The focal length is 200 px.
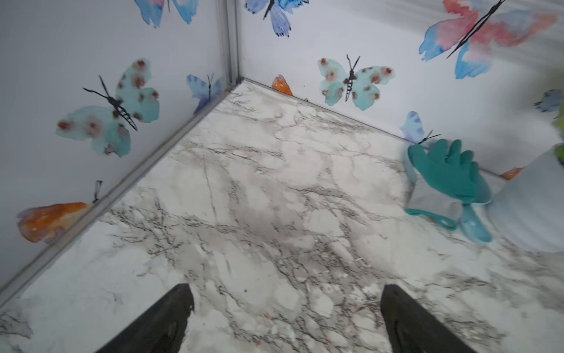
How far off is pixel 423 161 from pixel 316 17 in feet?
1.003

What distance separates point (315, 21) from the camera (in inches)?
14.21

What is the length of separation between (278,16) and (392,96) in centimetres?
26.3

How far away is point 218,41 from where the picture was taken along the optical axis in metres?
0.465

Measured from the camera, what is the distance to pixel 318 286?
24.1 cm

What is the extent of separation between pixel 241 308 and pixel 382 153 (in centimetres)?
34.3

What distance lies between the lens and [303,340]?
0.210 metres

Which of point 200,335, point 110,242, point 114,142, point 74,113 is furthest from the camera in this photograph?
point 114,142

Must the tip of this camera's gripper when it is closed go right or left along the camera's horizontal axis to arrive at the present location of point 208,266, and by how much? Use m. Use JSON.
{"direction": "left", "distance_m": 0.090}

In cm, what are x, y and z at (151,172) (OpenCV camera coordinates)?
(-20.0, -1.0, 29.8)

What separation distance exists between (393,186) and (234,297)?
0.299 metres

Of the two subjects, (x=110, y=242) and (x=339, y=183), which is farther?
(x=339, y=183)

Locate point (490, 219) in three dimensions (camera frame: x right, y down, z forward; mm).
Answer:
(346, 63, 330)

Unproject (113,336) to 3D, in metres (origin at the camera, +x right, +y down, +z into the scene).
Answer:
(-0.165, 0.143, 0.191)

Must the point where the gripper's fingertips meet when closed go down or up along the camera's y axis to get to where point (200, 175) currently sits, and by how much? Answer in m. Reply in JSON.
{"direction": "up", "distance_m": 0.056}

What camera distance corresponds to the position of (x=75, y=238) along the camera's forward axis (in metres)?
0.236

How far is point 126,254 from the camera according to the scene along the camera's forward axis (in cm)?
23.2

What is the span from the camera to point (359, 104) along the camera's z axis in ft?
1.404

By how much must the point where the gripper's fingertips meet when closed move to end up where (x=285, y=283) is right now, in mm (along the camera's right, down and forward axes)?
(2, 67, 143)

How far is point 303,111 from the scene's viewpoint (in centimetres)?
43.3

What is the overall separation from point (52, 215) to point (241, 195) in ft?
0.796

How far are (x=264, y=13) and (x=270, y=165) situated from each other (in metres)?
0.283

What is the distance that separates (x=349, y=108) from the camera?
44.0 cm

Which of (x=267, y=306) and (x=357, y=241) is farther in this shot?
(x=357, y=241)

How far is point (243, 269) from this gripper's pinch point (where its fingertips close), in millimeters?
161

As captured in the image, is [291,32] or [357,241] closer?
[357,241]

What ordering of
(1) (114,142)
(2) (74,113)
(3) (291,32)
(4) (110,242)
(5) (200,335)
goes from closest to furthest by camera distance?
(5) (200,335) < (4) (110,242) < (2) (74,113) < (1) (114,142) < (3) (291,32)
